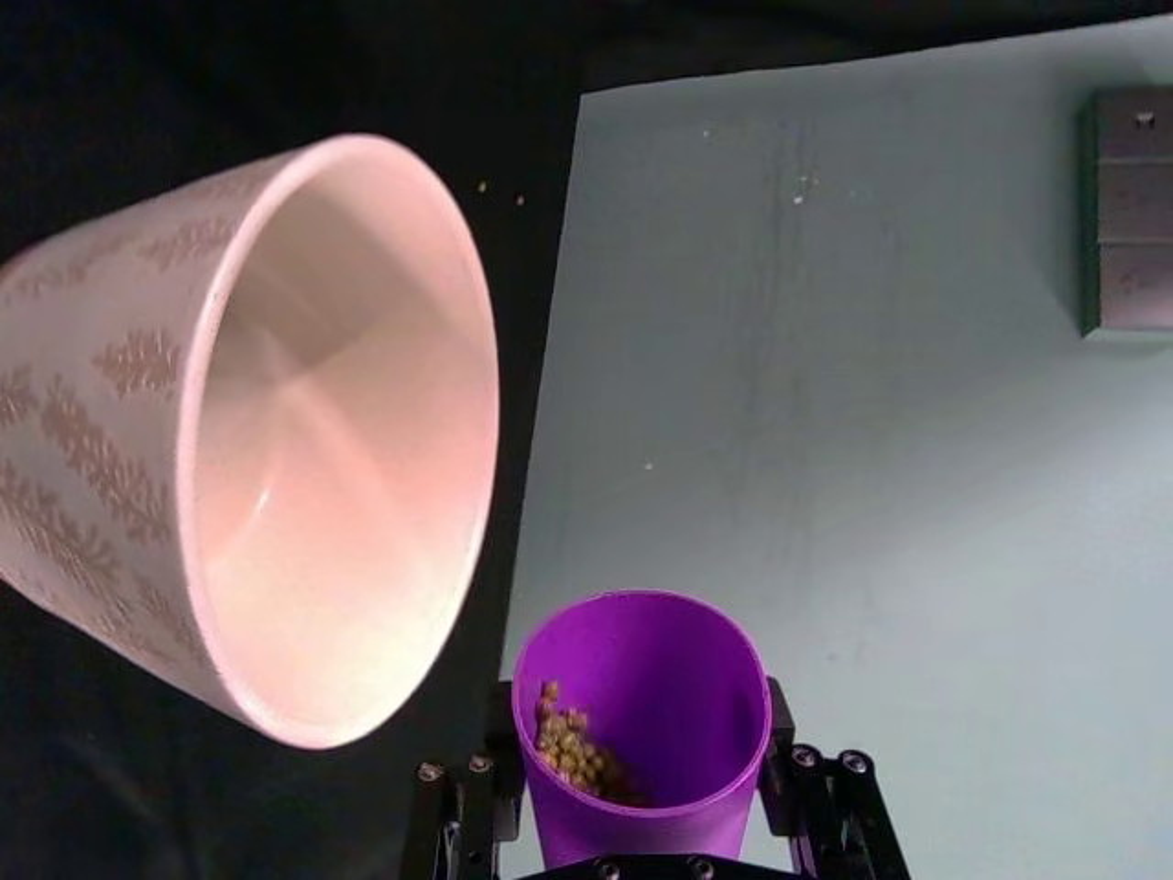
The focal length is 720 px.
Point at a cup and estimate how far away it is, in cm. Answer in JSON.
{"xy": [250, 358], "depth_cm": 21.0}
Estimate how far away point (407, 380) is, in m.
0.223
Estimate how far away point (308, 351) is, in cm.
21.9
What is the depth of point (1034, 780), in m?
0.662
